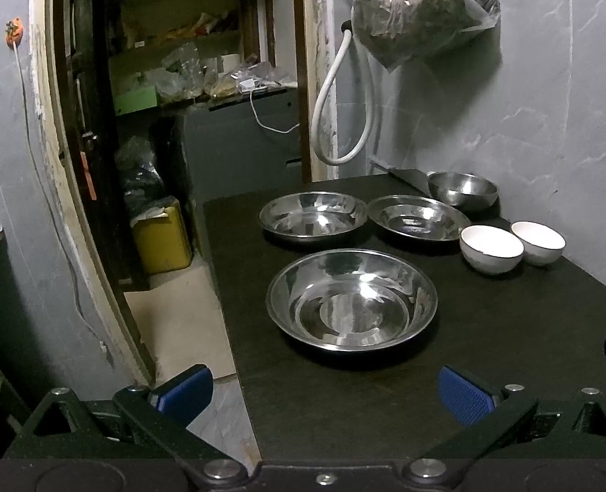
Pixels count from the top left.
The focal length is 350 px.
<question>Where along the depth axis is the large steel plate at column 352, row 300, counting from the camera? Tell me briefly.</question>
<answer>350 mm.</answer>
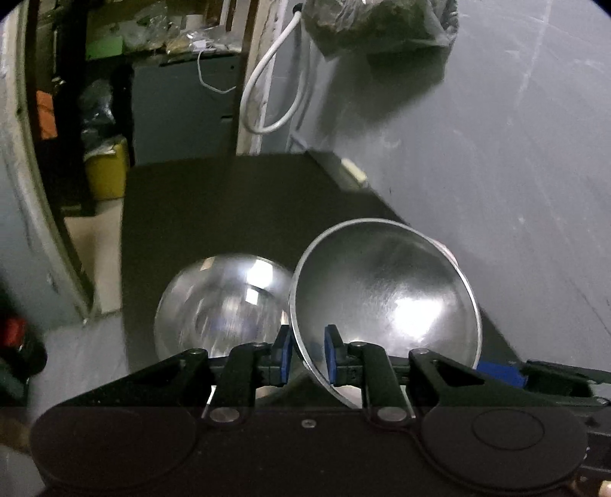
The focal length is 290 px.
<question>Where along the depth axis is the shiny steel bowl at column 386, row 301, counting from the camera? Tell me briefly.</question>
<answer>184 mm.</answer>
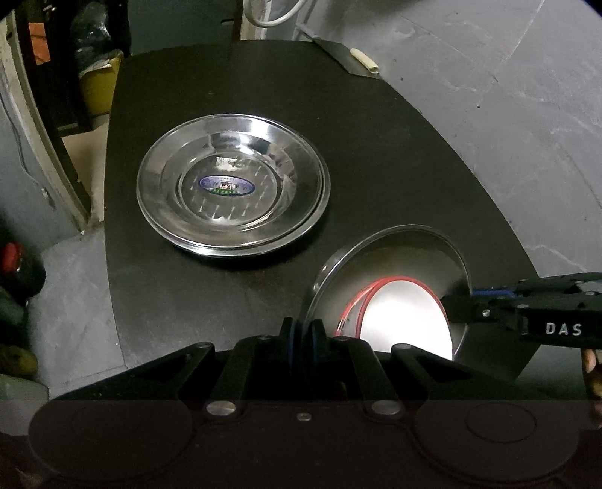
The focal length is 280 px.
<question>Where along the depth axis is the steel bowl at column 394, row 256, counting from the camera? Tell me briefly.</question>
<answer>152 mm.</answer>
